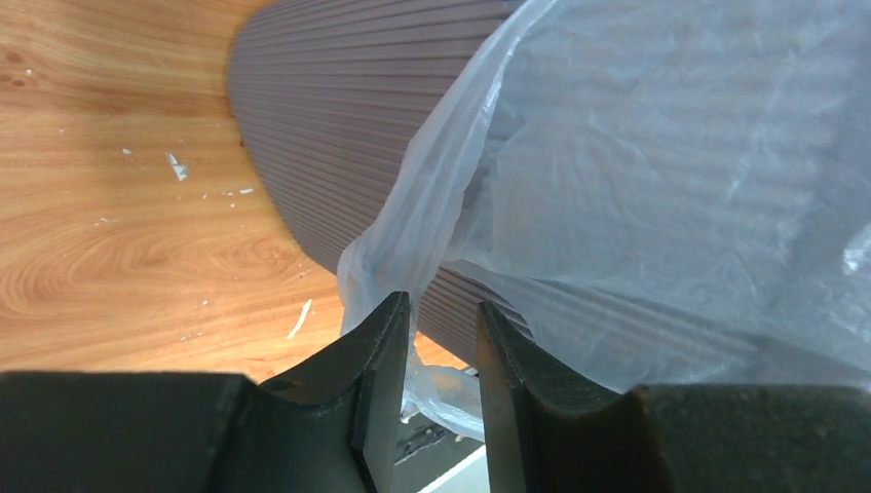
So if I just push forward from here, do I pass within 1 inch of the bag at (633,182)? nope
